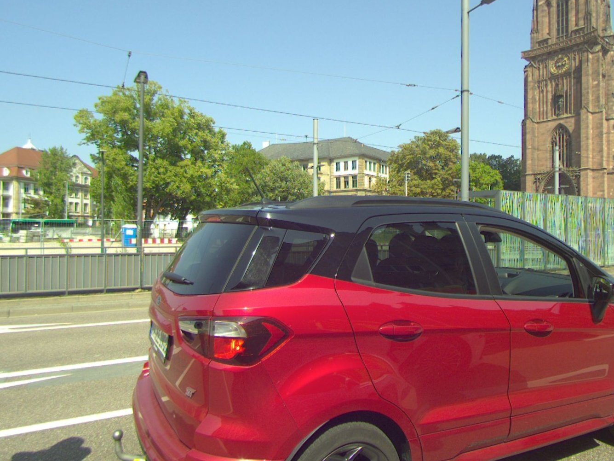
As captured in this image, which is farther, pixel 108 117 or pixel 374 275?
pixel 108 117

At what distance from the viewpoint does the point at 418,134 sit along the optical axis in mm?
77876

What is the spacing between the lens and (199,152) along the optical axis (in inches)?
2631

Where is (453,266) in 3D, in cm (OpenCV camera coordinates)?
(85, 20, 262)

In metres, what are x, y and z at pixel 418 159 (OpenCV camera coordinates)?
(19.26, -11.77, 77.74)

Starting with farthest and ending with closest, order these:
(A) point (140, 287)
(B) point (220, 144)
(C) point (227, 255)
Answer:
(B) point (220, 144), (A) point (140, 287), (C) point (227, 255)

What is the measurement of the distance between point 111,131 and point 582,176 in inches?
2801

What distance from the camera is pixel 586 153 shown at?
238 feet

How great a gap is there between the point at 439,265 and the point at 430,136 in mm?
79858

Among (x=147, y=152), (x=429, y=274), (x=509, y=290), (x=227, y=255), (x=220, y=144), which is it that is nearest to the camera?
(x=227, y=255)

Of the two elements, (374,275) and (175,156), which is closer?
(374,275)

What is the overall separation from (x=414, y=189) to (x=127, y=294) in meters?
70.9

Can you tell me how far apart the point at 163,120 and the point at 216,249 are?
59317 mm

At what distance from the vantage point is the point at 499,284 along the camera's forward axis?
10.9 ft

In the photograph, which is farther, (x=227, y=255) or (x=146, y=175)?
(x=146, y=175)

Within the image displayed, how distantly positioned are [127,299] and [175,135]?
180ft

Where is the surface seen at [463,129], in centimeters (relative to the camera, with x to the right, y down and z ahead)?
(510, -315, 1452)

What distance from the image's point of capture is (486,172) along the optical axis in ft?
238

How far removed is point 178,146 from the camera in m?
62.7

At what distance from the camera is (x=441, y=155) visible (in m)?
77.1

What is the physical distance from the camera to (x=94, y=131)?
56584 mm

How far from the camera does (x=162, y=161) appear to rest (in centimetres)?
5813

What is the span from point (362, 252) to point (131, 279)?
29.0 ft
